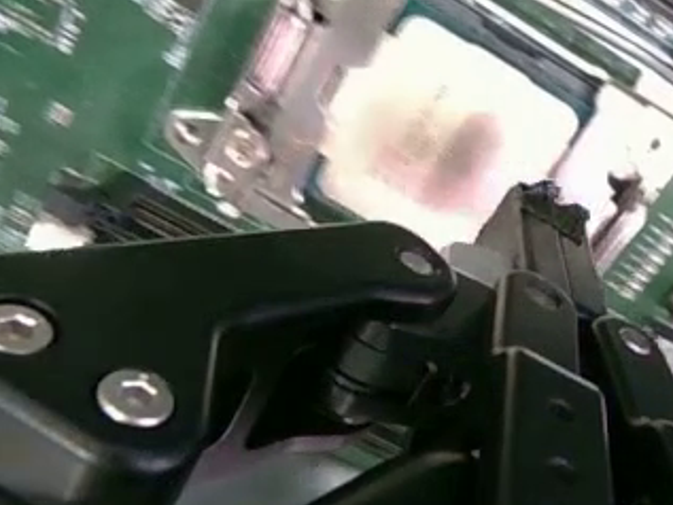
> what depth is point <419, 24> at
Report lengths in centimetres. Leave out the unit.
16
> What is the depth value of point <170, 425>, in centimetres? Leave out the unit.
7
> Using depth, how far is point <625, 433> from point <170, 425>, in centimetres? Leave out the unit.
6
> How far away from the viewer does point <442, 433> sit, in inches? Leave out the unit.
4
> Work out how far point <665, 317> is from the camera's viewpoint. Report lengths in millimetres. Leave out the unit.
182
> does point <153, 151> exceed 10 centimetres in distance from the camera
yes
